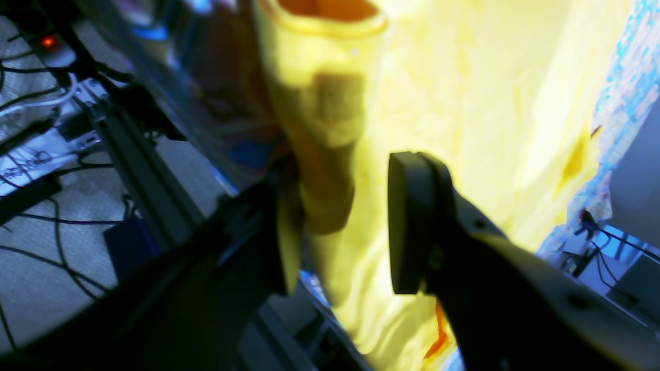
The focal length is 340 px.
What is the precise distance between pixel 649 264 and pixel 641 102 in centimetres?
96.2

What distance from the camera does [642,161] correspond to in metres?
0.768

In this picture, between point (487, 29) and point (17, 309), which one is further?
point (17, 309)

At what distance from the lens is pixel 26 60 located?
687 mm

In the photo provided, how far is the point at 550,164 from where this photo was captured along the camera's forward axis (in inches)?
15.27

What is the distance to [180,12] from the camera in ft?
0.333

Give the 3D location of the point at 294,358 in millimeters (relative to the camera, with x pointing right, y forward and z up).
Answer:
(-28, 262, -135)

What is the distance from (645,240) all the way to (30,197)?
1.516 m

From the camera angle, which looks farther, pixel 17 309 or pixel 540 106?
pixel 17 309

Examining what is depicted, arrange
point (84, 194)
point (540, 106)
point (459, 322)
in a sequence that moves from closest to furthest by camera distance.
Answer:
point (459, 322)
point (540, 106)
point (84, 194)

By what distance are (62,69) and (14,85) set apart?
19.8cm

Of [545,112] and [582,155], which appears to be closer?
[545,112]

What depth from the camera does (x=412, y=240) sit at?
0.303ft

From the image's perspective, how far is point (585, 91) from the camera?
0.346m

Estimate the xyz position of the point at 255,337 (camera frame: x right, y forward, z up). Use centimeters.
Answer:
(-6.1, 27.8, -12.5)

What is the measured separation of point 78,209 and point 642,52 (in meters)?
1.142

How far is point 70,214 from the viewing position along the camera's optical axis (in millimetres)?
847

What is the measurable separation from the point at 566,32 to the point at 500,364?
290mm

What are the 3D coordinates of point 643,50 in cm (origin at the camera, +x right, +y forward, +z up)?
(44.1, 43.6, 19.1)

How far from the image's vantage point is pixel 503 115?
246 mm

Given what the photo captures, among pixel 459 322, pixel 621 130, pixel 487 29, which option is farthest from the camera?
pixel 621 130

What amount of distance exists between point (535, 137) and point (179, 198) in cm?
38.8

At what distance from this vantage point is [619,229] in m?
0.939
